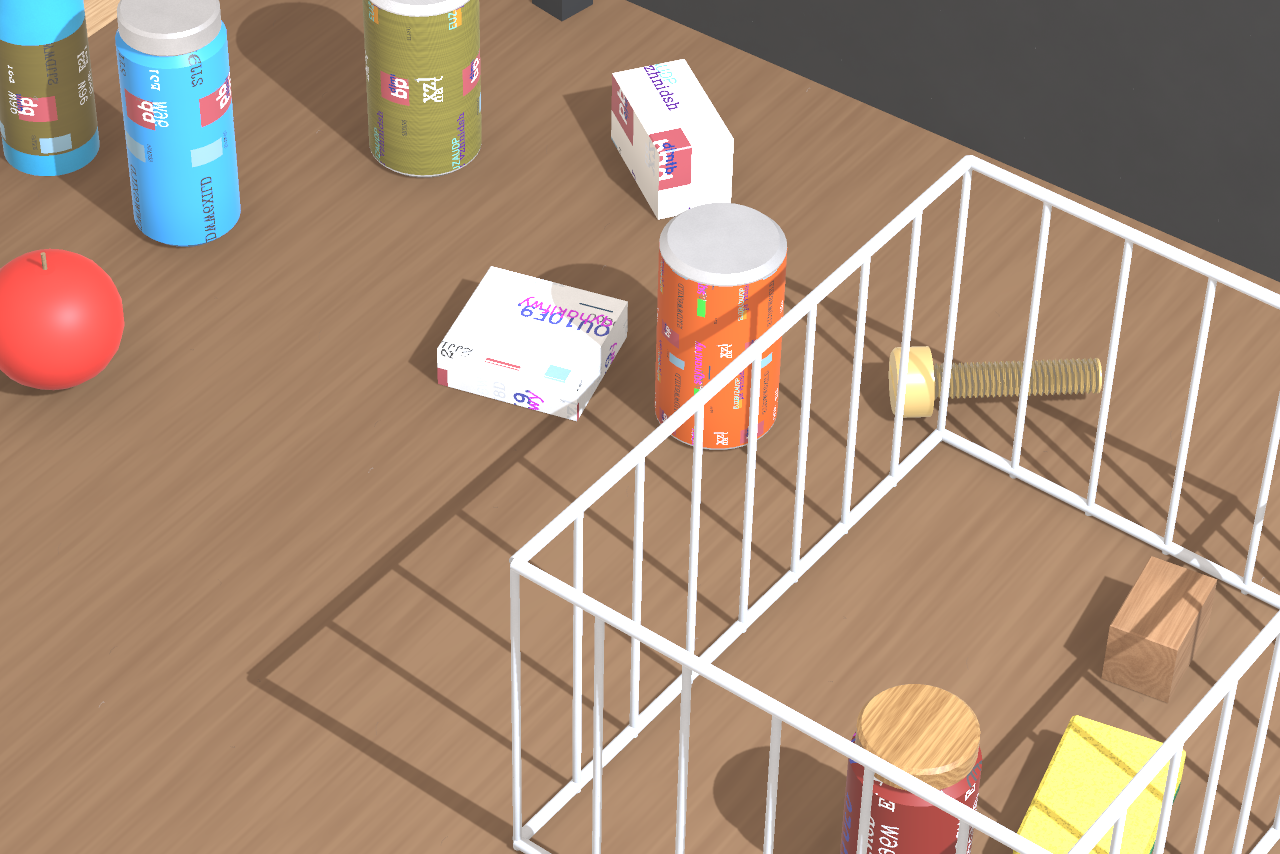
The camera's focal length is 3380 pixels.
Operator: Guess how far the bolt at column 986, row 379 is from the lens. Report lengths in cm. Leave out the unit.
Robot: 181
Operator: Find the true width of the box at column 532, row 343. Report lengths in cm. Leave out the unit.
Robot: 9
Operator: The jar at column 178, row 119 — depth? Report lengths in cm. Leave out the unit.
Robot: 185
